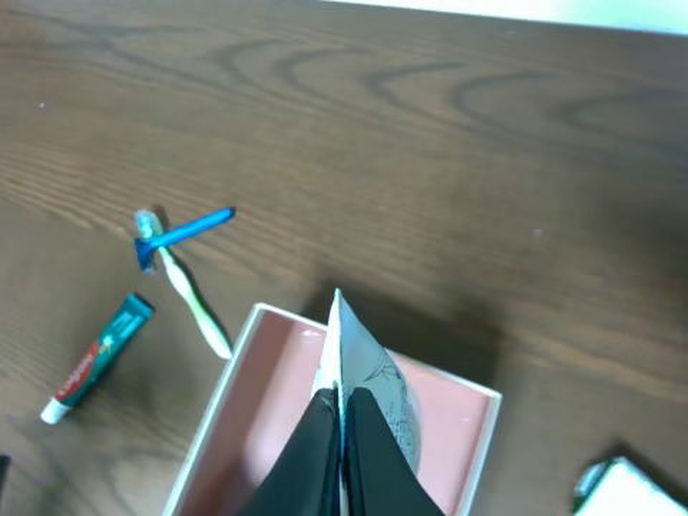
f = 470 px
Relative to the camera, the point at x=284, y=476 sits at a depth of 6.4 cm.
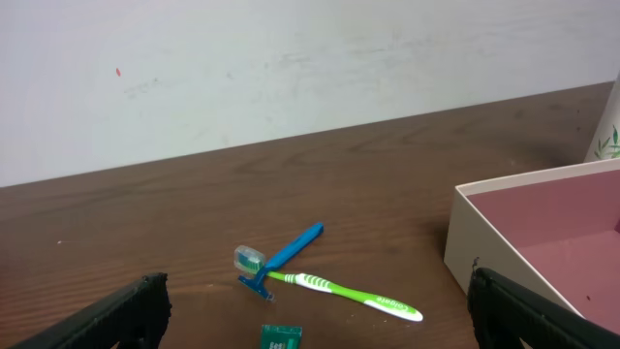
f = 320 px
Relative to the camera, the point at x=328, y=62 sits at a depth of 56.3 cm.
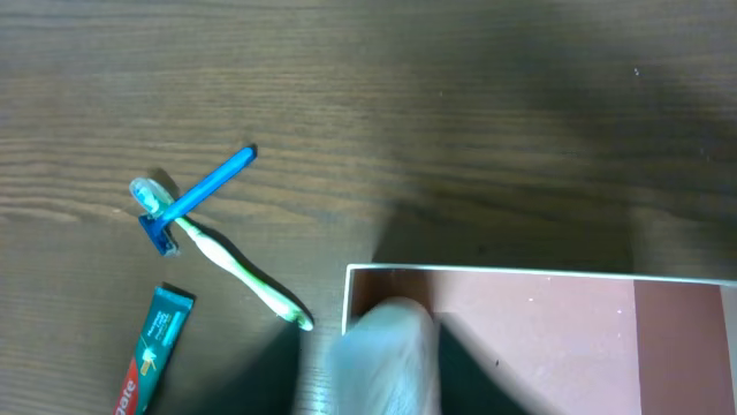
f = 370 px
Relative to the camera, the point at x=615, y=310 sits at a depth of 25.9 cm.
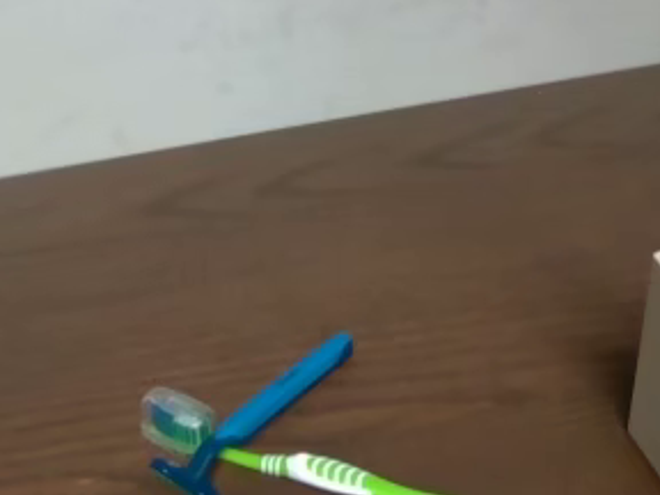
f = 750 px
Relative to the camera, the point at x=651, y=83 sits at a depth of 62.1 cm.
